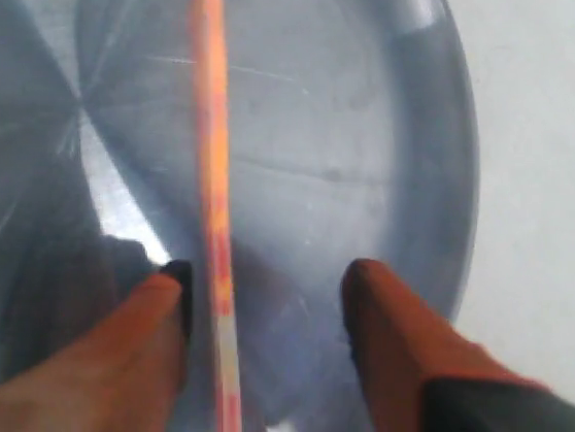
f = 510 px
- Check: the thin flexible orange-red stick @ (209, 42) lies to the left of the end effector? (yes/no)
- yes
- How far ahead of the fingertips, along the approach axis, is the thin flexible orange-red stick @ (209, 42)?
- 0.064 metres
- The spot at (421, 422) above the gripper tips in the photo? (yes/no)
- no
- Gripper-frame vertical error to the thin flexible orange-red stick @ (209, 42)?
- up by 0.051 metres
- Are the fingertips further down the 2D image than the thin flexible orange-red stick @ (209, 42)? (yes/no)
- yes
